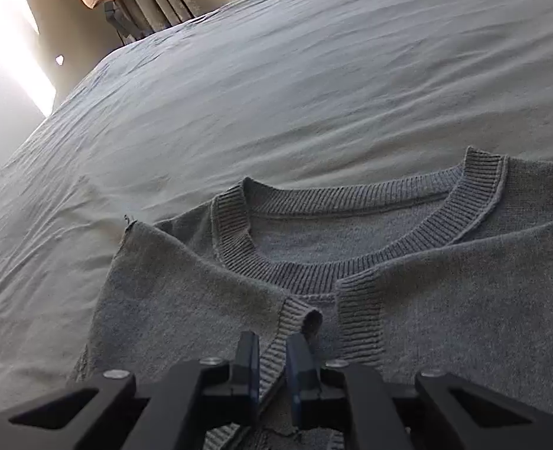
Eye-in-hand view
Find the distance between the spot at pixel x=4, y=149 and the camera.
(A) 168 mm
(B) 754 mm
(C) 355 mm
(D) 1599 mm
(D)
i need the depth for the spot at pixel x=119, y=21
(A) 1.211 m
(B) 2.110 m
(B)
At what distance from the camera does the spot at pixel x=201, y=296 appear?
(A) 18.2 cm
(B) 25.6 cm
(B)
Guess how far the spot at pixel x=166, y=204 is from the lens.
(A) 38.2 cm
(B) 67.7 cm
(A)
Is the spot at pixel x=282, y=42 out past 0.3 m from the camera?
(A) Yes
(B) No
(A)
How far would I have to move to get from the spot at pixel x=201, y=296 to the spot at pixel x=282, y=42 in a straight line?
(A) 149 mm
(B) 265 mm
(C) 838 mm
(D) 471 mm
(D)
